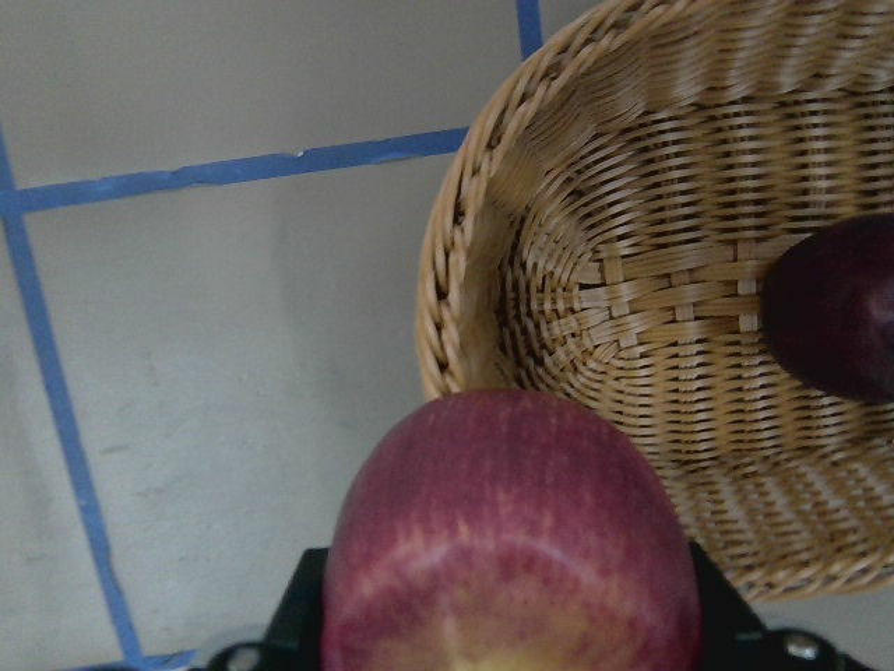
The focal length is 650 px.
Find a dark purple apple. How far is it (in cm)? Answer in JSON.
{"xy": [510, 538], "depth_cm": 11.2}
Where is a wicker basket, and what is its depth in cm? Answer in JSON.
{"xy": [675, 140], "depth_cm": 28.6}
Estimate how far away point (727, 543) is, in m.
0.281
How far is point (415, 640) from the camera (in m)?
0.109
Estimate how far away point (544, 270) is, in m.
0.295
